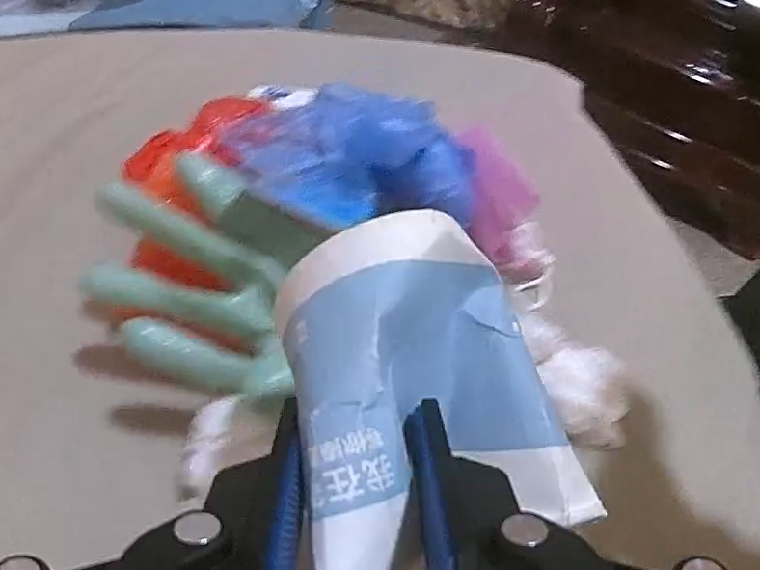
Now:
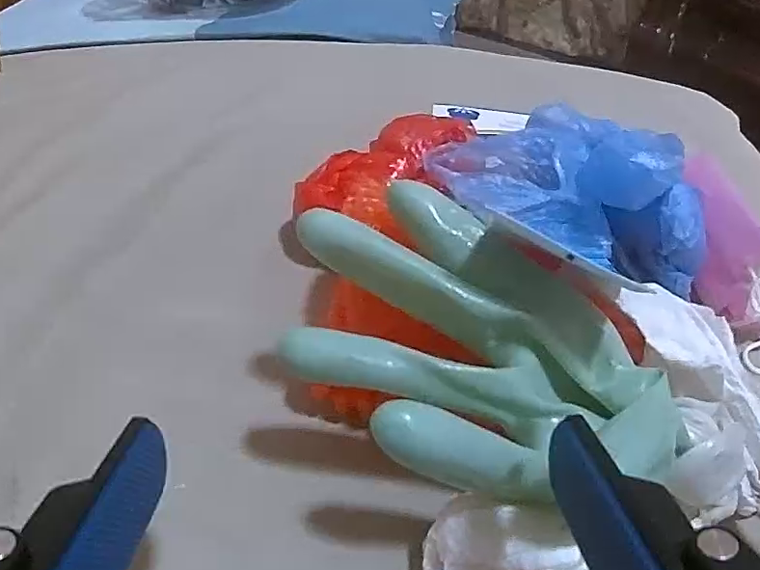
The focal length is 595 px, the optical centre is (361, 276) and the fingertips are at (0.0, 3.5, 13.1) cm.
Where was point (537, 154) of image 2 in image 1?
[315, 124]
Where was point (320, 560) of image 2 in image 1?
[119, 447]
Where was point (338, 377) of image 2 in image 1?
[111, 304]
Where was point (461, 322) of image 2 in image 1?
[213, 256]
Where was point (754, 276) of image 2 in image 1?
[521, 223]
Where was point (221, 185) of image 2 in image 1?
[73, 164]
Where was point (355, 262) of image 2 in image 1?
[132, 218]
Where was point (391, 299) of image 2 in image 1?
[166, 247]
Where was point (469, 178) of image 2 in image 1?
[257, 148]
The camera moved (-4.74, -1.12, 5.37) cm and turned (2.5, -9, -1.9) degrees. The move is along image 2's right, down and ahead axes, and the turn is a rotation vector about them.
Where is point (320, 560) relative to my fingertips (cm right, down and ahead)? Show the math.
Match in image 1: (119, 447)
Lens distortion: too large to triangulate
Depth: about 15.6 cm
Right of the camera: about -1.2 cm
Down from the camera: about 8.1 cm
From the fingertips = (right, down, depth) - fingertips = (-1.2, 8.1, 15.6) - (0.0, 3.5, 13.1) = (-1.2, 4.6, 2.5) cm
Would closing now pinch that exact spot? no
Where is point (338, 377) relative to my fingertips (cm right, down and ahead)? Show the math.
Match in image 1: (111, 304)
Lens distortion: too large to triangulate
Depth: about 15.1 cm
Right of the camera = (x - centre x) * depth / focal length = (338 - 361) * 15.1 / 595 = -0.6 cm
Down from the camera = (y - centre y) * depth / focal length = (377 - 276) * 15.1 / 595 = 2.6 cm
From the fingertips = (right, down, depth) - fingertips = (-0.6, 2.6, 15.1) - (0.0, 3.5, 13.1) = (-0.6, -0.9, 2.0) cm
Would closing now pinch that exact spot? no
